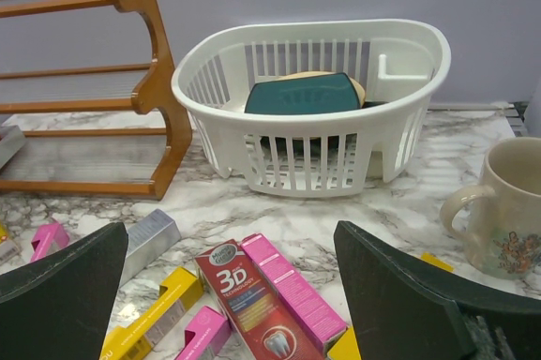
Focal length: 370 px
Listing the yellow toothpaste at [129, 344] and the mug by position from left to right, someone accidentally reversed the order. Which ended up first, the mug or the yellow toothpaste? The mug
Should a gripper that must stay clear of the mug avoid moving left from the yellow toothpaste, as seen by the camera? No
